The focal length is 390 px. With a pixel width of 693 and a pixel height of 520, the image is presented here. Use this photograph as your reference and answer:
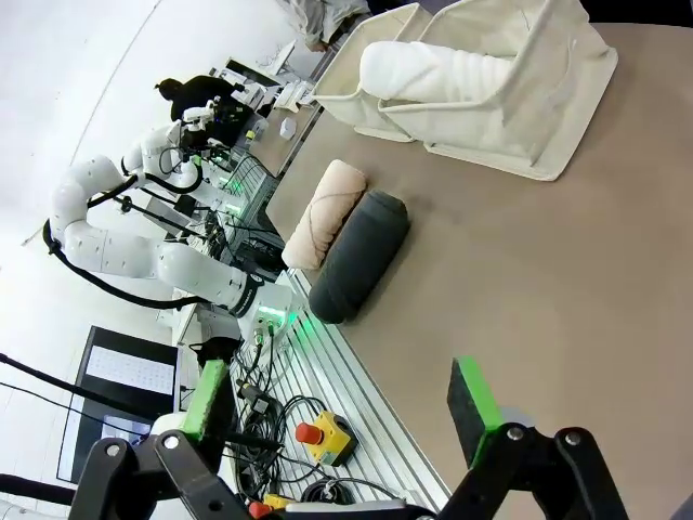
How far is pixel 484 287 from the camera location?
425mm

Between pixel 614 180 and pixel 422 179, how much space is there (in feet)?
1.036

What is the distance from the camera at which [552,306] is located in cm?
34.6

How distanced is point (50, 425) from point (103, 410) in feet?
7.049

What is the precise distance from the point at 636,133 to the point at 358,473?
0.670 m

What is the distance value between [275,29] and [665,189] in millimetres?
5139

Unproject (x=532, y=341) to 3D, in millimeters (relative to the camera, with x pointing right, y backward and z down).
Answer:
(178, -349, 71)

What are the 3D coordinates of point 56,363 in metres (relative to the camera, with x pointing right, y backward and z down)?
(-2.514, -2.666, 0.818)

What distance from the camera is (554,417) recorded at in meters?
0.297

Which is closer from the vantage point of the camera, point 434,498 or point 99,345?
point 434,498

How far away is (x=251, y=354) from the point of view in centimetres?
116.8

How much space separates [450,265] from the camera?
1.576 ft

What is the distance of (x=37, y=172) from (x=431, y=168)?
5.408 m

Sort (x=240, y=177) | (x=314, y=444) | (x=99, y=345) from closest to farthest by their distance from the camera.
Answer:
1. (x=314, y=444)
2. (x=99, y=345)
3. (x=240, y=177)

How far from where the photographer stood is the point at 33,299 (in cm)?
305.1

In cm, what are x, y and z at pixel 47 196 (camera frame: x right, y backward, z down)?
(-395.0, -402.8, -94.4)

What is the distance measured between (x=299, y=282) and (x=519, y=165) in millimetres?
796

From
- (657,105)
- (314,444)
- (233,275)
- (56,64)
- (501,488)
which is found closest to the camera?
(501,488)

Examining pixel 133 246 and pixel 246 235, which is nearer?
pixel 133 246

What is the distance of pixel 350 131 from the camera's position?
91.4cm

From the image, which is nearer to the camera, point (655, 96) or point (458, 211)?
point (655, 96)

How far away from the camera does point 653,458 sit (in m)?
0.210

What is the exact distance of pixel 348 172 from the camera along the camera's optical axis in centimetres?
69.8
